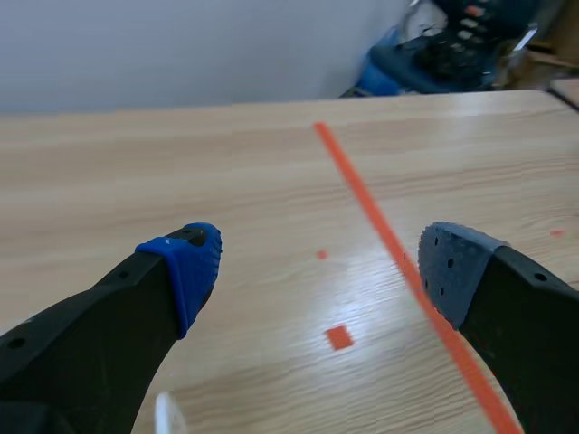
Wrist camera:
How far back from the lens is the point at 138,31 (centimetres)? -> 101.0 centimetres.
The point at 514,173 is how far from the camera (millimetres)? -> 514 millimetres.
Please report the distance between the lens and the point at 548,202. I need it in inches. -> 18.9 inches.
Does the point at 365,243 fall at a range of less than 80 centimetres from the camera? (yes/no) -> Yes.
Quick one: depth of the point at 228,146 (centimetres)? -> 46.9 centimetres.
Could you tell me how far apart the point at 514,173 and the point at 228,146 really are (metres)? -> 0.411 metres.
